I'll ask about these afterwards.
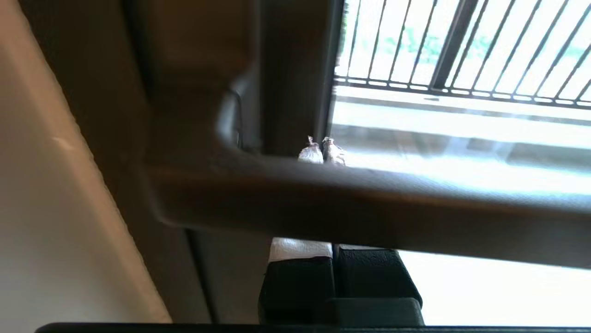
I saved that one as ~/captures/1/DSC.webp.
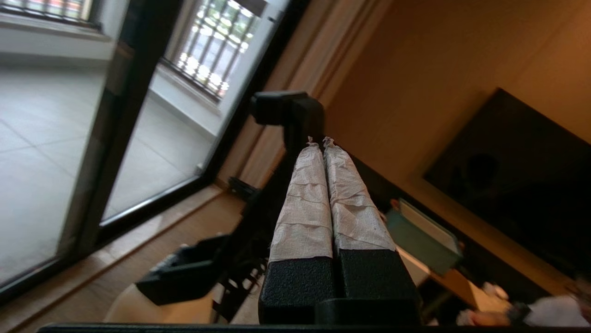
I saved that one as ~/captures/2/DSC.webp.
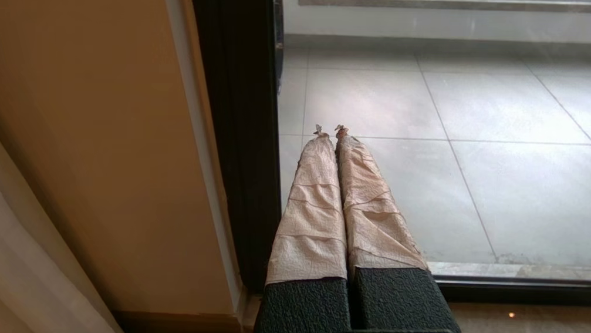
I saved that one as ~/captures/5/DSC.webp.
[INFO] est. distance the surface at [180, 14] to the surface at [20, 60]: 0.17 m.
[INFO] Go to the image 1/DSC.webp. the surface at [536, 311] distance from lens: 1.17 m.
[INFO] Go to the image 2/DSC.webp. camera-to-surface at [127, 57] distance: 0.85 m.
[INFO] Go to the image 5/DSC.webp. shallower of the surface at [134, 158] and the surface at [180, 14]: The surface at [180, 14].
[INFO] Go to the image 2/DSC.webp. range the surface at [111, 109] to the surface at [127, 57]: 0.18 m.
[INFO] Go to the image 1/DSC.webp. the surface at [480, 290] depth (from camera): 1.22 m.
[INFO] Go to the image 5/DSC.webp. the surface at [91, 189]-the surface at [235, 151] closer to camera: The surface at [91, 189].
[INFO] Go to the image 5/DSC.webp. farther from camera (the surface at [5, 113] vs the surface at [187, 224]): The surface at [187, 224].
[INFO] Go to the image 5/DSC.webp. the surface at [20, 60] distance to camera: 0.40 m.
